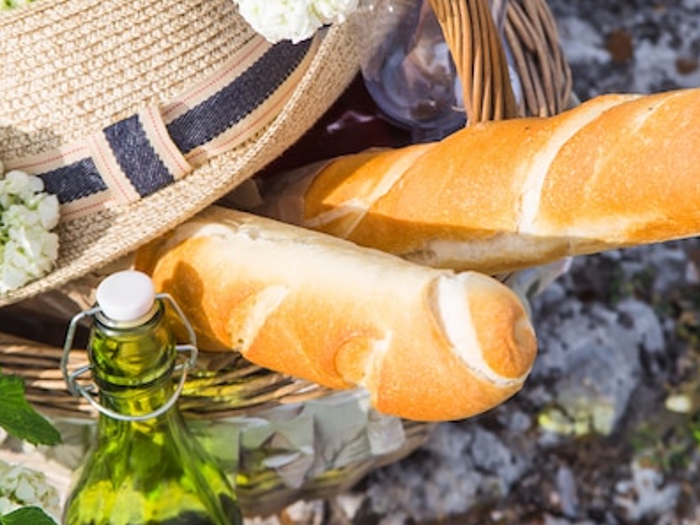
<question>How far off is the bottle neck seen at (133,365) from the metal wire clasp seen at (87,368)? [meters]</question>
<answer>0.049m</answer>
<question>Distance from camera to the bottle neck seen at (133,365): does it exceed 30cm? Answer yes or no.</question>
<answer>Yes</answer>
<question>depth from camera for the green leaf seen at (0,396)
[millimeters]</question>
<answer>741mm</answer>
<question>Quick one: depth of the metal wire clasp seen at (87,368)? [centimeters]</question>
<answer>78.5cm</answer>
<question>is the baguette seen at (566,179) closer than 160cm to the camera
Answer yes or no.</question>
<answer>Yes</answer>
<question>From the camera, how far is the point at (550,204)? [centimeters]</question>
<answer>78.6cm</answer>
